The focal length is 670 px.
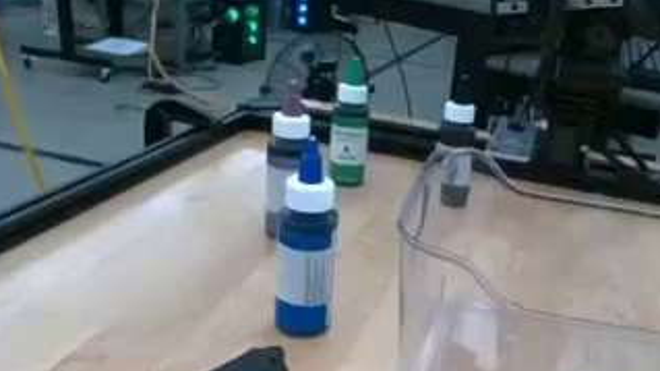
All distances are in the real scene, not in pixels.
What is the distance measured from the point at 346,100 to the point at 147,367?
0.334 metres

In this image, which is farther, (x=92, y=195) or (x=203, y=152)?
(x=203, y=152)

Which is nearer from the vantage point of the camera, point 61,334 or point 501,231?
point 61,334

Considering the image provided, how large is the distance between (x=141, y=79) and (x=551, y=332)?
13.918 ft

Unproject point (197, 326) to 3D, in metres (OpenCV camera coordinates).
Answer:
(-0.078, 0.085, 0.415)

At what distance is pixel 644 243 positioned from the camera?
1.885 feet

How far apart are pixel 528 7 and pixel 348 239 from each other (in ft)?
0.791

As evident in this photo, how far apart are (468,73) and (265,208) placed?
2.236 ft

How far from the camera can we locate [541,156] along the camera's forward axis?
2.355ft

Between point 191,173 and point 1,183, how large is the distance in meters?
2.353

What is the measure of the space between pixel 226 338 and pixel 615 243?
1.179 ft

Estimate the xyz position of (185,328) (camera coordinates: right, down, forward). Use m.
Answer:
(-0.084, 0.085, 0.412)

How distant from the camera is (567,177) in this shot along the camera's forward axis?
0.704 metres

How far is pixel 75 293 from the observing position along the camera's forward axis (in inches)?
17.50

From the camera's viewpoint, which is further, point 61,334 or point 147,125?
point 147,125

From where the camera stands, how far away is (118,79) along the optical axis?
170.88 inches

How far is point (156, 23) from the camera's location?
4201 mm

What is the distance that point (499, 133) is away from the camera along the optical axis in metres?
0.805

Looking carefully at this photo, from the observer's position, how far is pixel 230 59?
444.8cm

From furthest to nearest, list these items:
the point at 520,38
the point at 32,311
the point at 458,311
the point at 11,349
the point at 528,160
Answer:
the point at 528,160
the point at 520,38
the point at 32,311
the point at 11,349
the point at 458,311

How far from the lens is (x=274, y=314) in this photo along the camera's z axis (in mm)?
431

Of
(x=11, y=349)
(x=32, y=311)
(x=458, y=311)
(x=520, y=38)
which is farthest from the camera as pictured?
(x=520, y=38)

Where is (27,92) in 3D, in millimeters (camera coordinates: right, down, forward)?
(-1584, -485, 3945)
